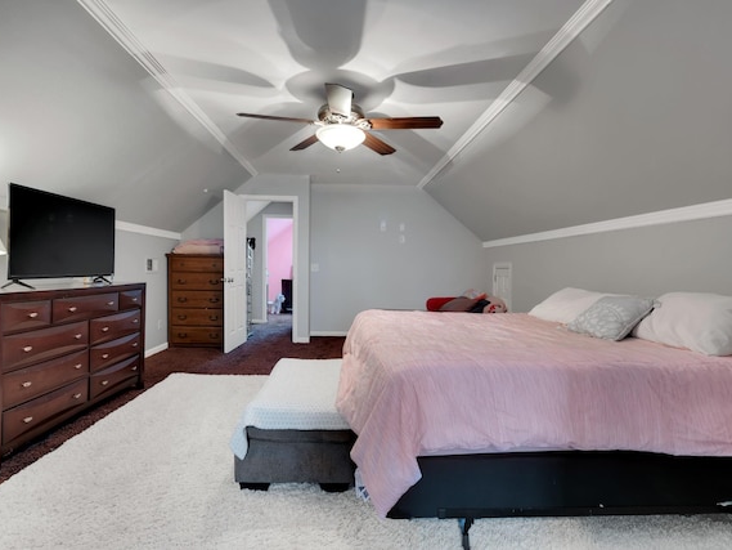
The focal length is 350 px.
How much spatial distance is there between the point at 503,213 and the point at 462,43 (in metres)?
2.56

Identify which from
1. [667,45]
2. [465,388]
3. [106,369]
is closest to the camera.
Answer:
[465,388]

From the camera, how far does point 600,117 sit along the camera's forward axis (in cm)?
226

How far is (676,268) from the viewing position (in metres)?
2.52

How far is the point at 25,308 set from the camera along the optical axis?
1.88m

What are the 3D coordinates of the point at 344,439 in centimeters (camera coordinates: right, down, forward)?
(-11, 78, 164)

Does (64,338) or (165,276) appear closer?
(64,338)

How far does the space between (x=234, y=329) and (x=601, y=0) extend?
436 centimetres

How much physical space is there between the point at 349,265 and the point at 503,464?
13.7ft

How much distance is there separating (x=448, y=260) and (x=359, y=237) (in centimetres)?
143

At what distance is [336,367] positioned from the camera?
7.64 ft

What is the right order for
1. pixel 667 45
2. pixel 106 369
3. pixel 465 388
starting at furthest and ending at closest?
pixel 106 369 → pixel 667 45 → pixel 465 388

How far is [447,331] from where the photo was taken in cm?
214

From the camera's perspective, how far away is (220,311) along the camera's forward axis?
14.7 feet

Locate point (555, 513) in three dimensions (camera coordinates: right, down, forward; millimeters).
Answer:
(751, 950, 1418)

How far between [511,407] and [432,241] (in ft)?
14.0

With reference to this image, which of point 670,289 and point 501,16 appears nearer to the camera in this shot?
point 501,16

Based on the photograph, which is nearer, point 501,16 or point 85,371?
point 501,16

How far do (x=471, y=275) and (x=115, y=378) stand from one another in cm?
466

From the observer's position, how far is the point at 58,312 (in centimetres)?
210

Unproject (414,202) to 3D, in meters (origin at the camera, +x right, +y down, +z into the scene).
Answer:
(0.74, -1.12, 5.41)

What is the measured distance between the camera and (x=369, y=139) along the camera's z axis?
2730 millimetres

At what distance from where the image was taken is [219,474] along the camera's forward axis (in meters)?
1.76
